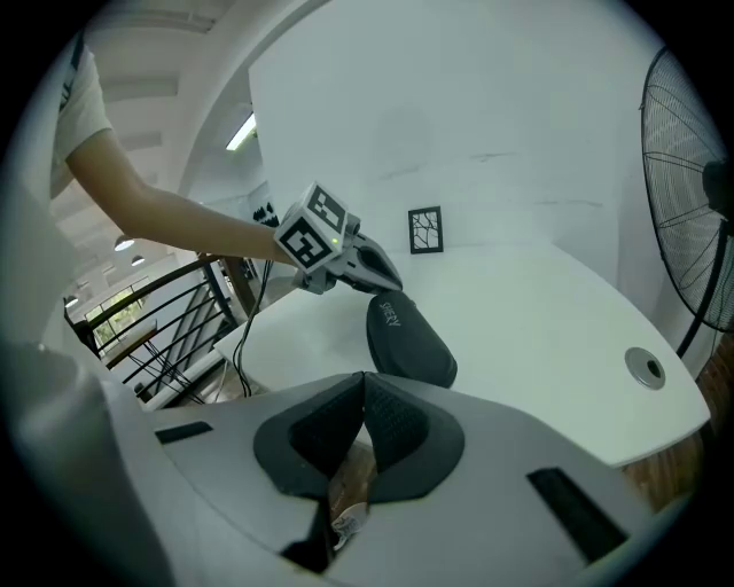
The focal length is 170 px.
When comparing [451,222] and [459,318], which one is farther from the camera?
[451,222]

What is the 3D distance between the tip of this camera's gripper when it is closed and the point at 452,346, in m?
0.145

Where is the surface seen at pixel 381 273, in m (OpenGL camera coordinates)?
(0.022, 0.024, -0.256)

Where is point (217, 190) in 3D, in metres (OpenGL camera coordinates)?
(-3.290, 2.181, -2.780)

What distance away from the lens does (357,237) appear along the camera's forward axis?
25.4 centimetres

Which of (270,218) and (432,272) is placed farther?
(270,218)

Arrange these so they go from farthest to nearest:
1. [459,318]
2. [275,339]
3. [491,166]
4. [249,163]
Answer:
1. [249,163]
2. [491,166]
3. [275,339]
4. [459,318]

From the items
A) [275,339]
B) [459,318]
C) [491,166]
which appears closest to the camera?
[459,318]

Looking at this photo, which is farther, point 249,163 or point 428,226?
point 249,163

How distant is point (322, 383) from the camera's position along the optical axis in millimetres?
92

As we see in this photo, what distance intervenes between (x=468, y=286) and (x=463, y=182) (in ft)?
1.221

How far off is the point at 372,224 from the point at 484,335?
58.3 cm

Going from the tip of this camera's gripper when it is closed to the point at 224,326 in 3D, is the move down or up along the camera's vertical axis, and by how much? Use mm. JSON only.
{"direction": "down", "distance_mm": 496}

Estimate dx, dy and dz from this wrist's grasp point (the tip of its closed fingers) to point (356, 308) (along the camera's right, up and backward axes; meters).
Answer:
(-0.014, 0.016, -0.227)

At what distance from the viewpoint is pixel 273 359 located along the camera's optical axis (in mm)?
239

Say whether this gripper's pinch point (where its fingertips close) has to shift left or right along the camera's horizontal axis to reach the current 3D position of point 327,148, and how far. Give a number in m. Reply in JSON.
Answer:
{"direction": "left", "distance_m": 0.156}

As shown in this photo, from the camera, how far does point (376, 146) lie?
51.5 centimetres

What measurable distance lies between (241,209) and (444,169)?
469.2 centimetres

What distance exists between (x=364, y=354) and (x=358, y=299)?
16.5cm

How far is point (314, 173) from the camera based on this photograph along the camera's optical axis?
0.670 metres

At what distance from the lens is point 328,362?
8.46 inches

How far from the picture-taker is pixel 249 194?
333.2cm

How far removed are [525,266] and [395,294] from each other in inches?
13.84

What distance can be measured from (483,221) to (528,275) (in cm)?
27.0

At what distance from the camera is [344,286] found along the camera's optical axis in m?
0.461

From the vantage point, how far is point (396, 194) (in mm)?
570

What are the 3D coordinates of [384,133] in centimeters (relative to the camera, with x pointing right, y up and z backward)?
(6.3, 54.7, -48.1)
